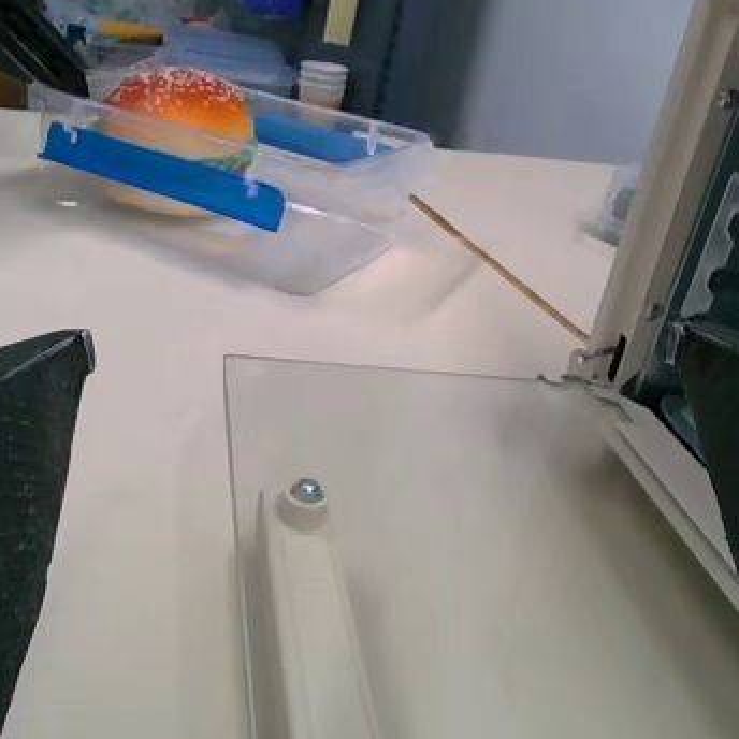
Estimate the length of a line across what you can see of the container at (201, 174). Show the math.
Physical size ≈ 20.0 cm
Opposite edges: (42, 136), (395, 222)
Size in the image = sqrt((395 - 42)^2 + (222 - 136)^2) = 363 px
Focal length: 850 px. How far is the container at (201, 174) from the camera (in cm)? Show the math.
Distance from the camera = focal length * physical size / size in the image = 850 * 20.0 / 363 = 46.8 cm
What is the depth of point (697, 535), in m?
0.26
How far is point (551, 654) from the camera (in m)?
0.23
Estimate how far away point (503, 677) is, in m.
0.22
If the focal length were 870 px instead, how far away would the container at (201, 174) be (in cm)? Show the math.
Distance from the camera = focal length * physical size / size in the image = 870 * 20.0 / 363 = 47.9 cm
